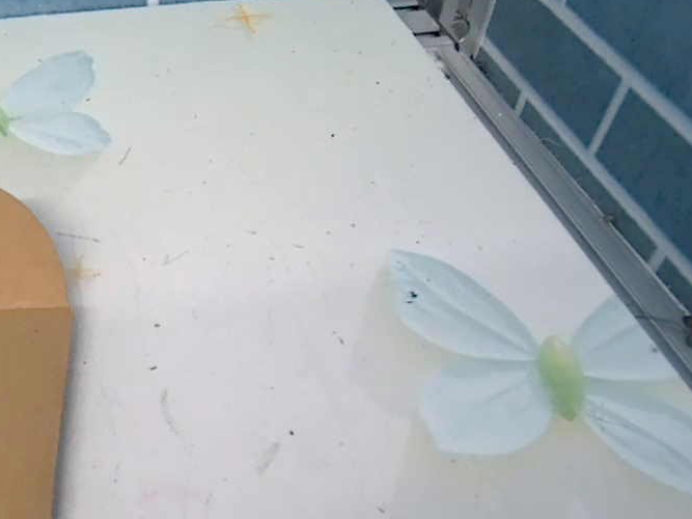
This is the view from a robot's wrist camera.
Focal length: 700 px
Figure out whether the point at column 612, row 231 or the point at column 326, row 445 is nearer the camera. point at column 326, row 445
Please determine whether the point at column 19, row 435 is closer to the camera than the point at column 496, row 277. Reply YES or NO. YES
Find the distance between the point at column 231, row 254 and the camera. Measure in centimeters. 26.4
